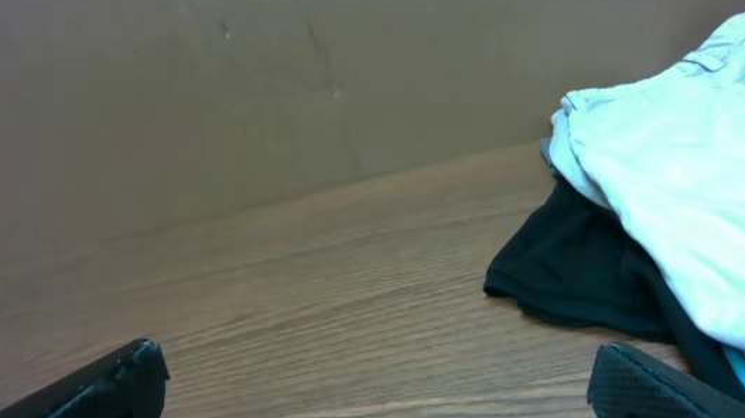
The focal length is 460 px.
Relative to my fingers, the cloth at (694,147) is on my right.
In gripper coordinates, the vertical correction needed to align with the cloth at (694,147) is 3.9cm down.
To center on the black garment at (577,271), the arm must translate right.
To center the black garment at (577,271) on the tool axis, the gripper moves 14.5cm to the right and 11.8cm down.
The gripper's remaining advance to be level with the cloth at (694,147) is 26.3cm.
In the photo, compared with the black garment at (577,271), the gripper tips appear lower.
